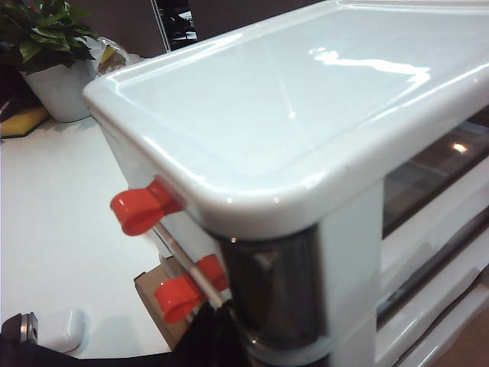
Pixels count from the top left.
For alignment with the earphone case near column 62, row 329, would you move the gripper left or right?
Left.
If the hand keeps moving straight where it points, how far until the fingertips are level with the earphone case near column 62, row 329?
0.143 m.
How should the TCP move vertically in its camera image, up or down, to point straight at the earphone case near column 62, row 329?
Down.
